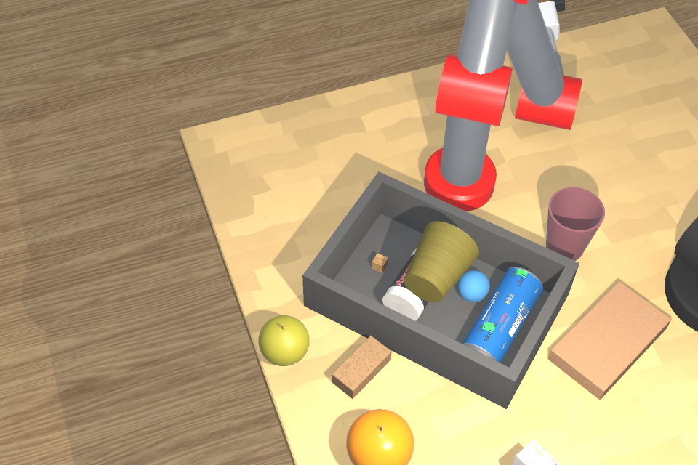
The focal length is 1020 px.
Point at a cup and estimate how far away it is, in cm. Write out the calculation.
Position in the image: (573, 216)
Endpoints: (556, 252), (585, 190)
Size in the image = sqrt((585 - 556)^2 + (252 - 190)^2) = 68 px
True size: about 9.4 cm
Depth = focal length * true size / size in the image = 1020 * 9.4 / 68 = 141.0 cm
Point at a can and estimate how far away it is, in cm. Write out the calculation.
Position in the image: (504, 313)
Endpoints: (487, 302), (523, 323)
Size in the image = sqrt((523 - 487)^2 + (323 - 302)^2) = 42 px
True size: about 5.2 cm
Depth = focal length * true size / size in the image = 1020 * 5.2 / 42 = 126.3 cm
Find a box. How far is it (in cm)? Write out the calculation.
Position in the image: (608, 340)
Endpoints: (584, 315), (634, 362)
Size in the image = sqrt((634 - 584)^2 + (362 - 315)^2) = 69 px
True size: about 8.7 cm
Depth = focal length * true size / size in the image = 1020 * 8.7 / 69 = 128.6 cm
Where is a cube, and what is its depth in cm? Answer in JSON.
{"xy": [379, 263], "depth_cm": 139.4}
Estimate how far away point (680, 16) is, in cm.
305.4
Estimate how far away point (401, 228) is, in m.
1.449
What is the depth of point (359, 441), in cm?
119.1
